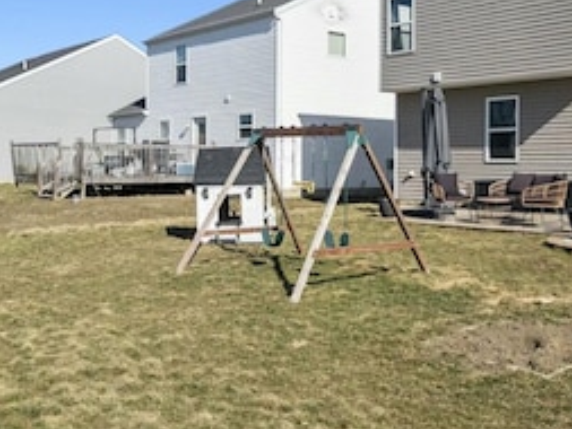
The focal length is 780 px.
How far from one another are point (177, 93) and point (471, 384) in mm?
25402

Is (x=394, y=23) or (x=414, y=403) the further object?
(x=394, y=23)

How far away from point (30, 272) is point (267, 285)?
3.58 metres

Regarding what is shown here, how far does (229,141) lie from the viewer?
27.8 metres

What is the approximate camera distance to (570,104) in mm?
16550

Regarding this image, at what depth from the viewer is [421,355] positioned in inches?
284

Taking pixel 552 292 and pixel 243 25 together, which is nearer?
pixel 552 292

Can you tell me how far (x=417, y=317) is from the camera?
8.44 metres

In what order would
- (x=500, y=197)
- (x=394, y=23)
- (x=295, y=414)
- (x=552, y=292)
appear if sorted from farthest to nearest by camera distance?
(x=394, y=23)
(x=500, y=197)
(x=552, y=292)
(x=295, y=414)

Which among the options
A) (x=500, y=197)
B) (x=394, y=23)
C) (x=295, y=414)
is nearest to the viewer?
(x=295, y=414)

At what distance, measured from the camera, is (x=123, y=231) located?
594 inches

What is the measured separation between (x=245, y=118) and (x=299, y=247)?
1523cm

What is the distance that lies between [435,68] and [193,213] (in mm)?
6792

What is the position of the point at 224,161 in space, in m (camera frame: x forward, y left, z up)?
(13.68, 1.08, 0.95)

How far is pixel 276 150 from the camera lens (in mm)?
26391

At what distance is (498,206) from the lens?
1634 centimetres

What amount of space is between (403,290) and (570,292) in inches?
77.4

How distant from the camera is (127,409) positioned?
586cm

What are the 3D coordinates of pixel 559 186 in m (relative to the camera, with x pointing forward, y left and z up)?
(14.35, -5.04, 0.54)

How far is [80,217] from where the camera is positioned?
18063 mm

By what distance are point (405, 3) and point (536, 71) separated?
4.38 meters

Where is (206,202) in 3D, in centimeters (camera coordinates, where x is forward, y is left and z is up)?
(1386, 141, 24)

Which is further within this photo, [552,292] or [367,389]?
[552,292]
